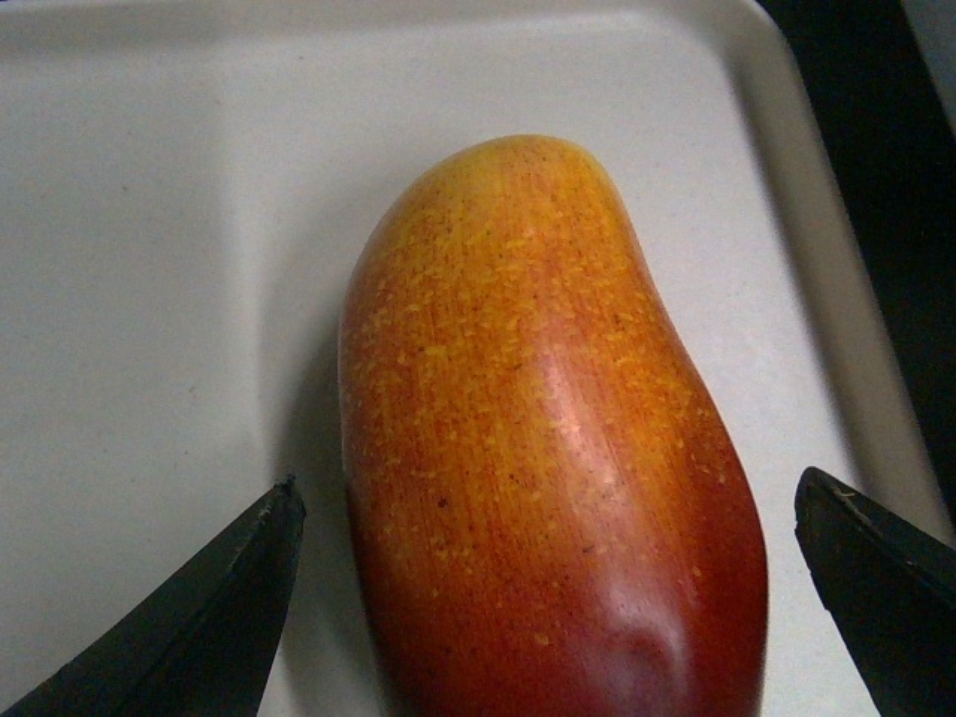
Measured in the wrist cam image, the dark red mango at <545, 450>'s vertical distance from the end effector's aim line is 2.6 cm up.
